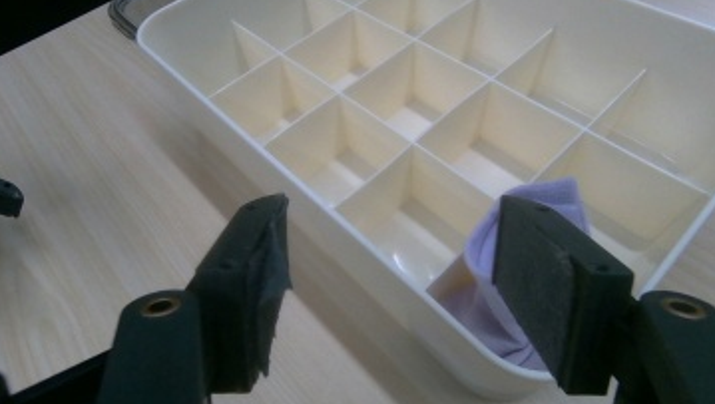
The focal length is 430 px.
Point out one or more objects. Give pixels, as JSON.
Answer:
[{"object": "purple cloth", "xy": [482, 287]}]

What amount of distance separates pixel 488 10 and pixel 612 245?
16.8 cm

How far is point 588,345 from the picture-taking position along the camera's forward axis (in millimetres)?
71

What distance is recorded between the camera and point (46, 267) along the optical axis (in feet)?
0.844

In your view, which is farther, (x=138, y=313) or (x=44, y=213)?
(x=44, y=213)

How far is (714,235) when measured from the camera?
22.7 centimetres

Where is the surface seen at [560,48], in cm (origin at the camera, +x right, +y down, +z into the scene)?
(12.4, -9.4, 26.4)

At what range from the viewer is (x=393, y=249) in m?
0.239

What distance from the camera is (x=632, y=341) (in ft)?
0.219

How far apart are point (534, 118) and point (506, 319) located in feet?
0.394

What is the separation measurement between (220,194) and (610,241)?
22.7 cm

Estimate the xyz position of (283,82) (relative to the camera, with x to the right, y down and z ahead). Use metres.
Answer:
(-0.049, -0.079, 0.286)

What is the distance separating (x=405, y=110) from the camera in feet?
0.969

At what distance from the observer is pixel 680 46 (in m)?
0.215

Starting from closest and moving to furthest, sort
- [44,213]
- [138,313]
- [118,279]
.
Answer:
[138,313], [118,279], [44,213]

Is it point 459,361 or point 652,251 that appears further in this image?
point 652,251

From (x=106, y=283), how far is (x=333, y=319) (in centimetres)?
13.6

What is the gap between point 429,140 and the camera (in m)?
0.231
